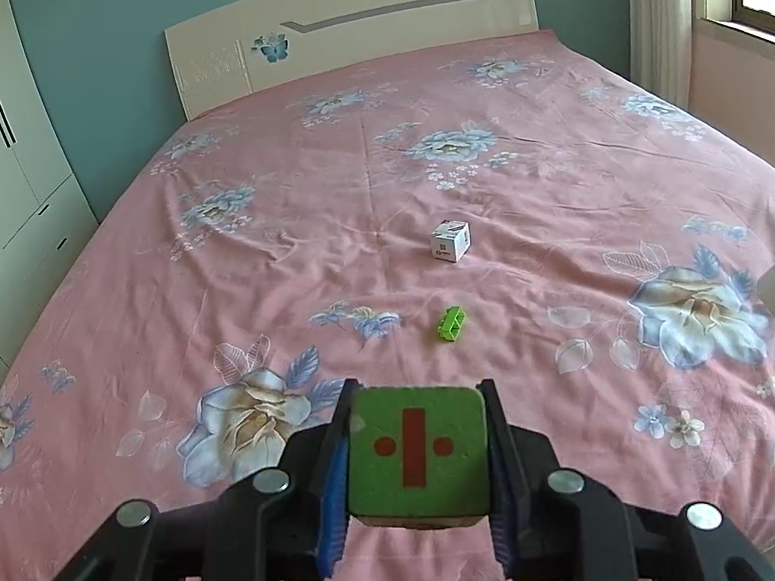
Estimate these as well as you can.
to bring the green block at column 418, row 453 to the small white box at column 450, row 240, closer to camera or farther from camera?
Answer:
farther
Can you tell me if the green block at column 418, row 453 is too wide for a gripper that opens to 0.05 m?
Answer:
no
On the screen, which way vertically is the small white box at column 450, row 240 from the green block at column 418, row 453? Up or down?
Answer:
up
